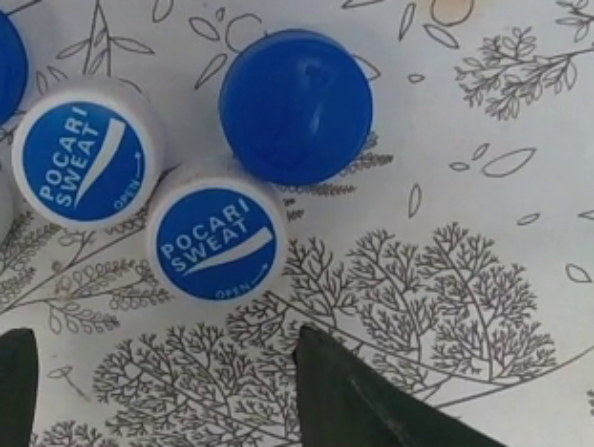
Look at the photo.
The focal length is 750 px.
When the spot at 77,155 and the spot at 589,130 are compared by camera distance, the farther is the spot at 589,130.
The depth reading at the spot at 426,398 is 188mm.
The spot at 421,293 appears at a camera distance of 178mm.
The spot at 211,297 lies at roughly 156mm from the camera.
